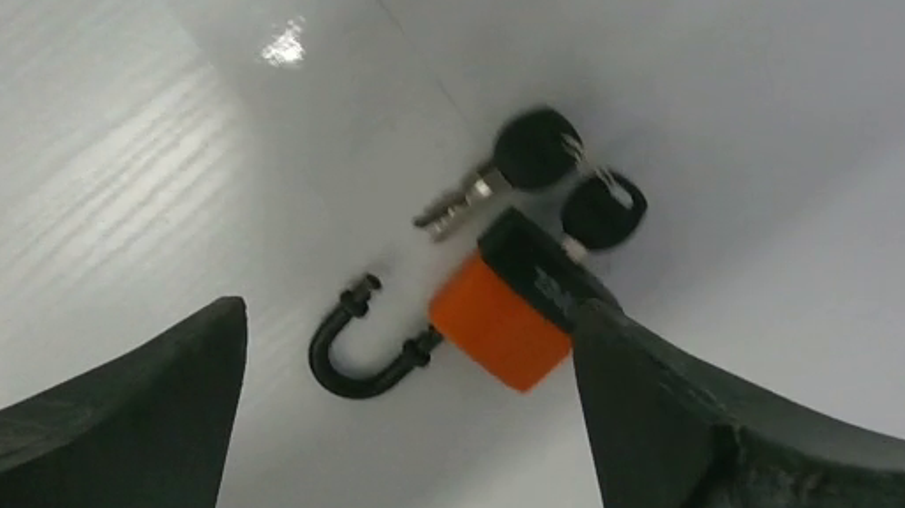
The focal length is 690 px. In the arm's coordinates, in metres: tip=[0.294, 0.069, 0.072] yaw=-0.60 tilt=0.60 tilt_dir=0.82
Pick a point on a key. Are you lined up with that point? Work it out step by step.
Key: at (537, 150)
Where the gripper would land if lowered vertically: (389, 226)
Error right in the image ~ 0.042 m
Error up in the image ~ 0.025 m
Image right, in the arm's axes = (cos(yaw), sin(yaw)) = (cos(-0.60), sin(-0.60)) = (0.825, -0.565)
Image up, in the arm's axes = (-sin(yaw), cos(yaw)) = (0.565, 0.825)
Move = error right * image right + error up * image up = 0.042 * (0.825, -0.565) + 0.025 * (0.565, 0.825) = (0.049, -0.003) m
New position = tip + move = (0.294, 0.069) + (0.049, -0.003) = (0.343, 0.066) m
Distance to move = sqrt(0.049**2 + (-0.003)**2) = 0.049 m
Lined up (within 0.02 m)? 0.049 >= 0.02, so no
